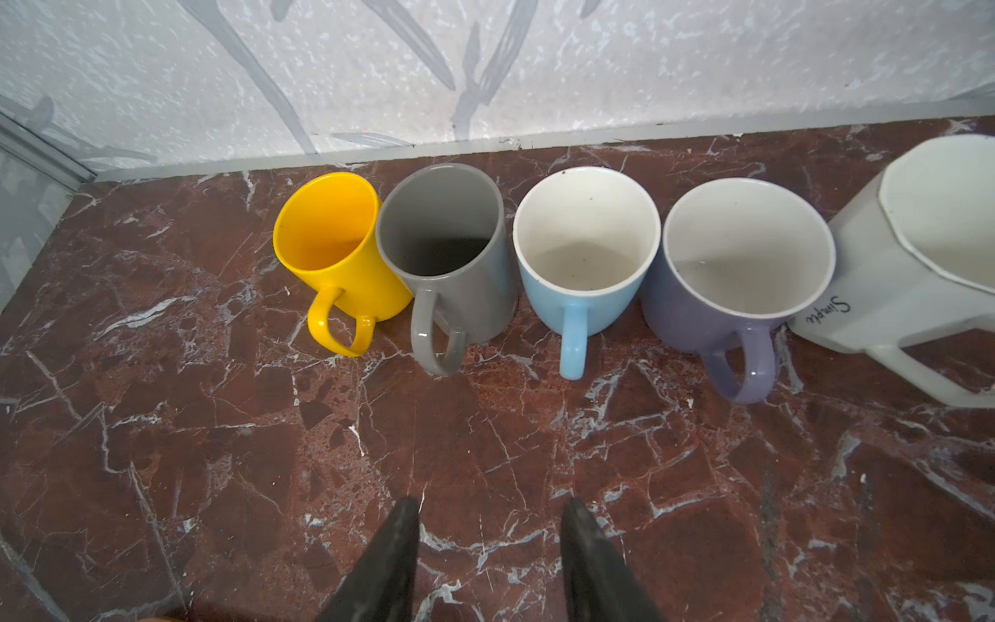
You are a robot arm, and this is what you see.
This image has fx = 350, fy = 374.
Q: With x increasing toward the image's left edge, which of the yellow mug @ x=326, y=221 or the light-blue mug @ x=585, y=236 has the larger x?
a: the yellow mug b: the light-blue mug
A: a
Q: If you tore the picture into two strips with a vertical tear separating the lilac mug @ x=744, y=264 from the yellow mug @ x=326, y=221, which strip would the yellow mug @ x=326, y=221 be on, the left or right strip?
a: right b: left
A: b
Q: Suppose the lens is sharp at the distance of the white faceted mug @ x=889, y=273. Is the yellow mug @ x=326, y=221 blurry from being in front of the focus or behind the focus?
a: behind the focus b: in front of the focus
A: a
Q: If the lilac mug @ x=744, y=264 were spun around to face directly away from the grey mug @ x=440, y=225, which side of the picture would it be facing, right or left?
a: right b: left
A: a
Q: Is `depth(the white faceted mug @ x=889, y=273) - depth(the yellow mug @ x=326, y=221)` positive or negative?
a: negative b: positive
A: a
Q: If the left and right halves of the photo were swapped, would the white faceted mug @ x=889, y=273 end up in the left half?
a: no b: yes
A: b
